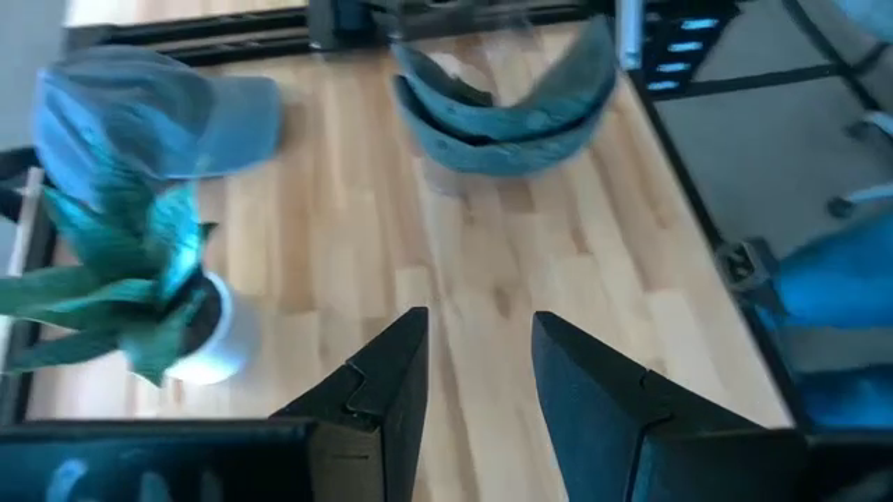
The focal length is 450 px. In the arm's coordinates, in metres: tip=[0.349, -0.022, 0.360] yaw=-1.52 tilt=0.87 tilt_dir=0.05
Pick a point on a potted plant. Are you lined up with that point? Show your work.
Potted plant: pixel (137, 300)
Where the gripper would land if lowered vertically: (460, 465)
Gap right in the image ≈ -0.233 m
Gap up in the image ≈ 0.092 m
Image right, in the arm's axes = (cos(yaw), sin(yaw)) = (cos(-1.52), sin(-1.52)) = (0.051, -0.999)
Image up, in the arm's axes = (-sin(yaw), cos(yaw)) = (0.999, 0.051)
Move = gap right · image right + gap up · image up = -0.233 · (0.051, -0.999) + 0.092 · (0.999, 0.051) = (0.080, 0.237) m
Goal = tip + move = (0.349, -0.022) + (0.080, 0.237) = (0.429, 0.215) m
Length of the move = √(0.080² + 0.237²) = 0.250 m
Lined up (within 0.02 m)? 0.250 ≥ 0.02, so no
